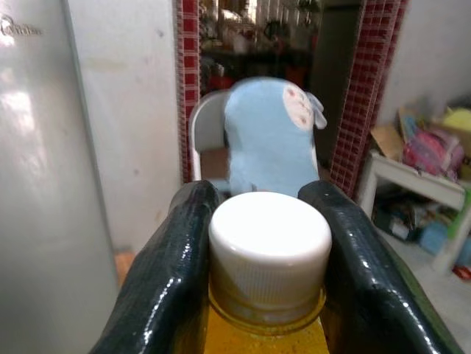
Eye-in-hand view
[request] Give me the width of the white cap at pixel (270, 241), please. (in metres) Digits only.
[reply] 0.025
